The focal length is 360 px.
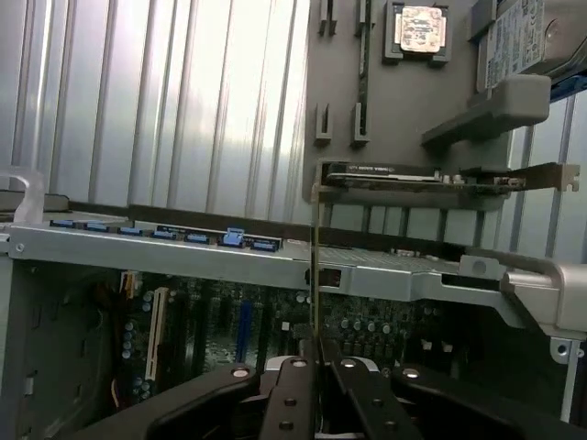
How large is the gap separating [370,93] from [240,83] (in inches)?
5.08

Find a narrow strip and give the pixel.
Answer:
(315, 266)

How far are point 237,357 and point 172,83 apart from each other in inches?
10.89

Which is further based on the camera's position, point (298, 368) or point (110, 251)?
point (110, 251)

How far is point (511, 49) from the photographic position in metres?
0.30

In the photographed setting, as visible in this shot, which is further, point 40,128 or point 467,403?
point 40,128

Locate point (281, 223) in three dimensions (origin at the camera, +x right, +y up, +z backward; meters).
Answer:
(-0.011, 0.001, -0.356)

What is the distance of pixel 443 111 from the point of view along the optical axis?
0.36 meters

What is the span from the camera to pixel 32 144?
354 millimetres

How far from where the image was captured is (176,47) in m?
0.36

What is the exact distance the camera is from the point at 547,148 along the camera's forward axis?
37.7 centimetres

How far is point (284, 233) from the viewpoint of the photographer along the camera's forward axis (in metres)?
0.35

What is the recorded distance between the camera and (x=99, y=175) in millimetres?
357

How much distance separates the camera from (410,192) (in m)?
0.37

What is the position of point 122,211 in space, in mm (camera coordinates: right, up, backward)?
(-169, 13, -357)

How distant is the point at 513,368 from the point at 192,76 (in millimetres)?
380

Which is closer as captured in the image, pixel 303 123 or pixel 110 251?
pixel 110 251

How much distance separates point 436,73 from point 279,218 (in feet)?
0.70
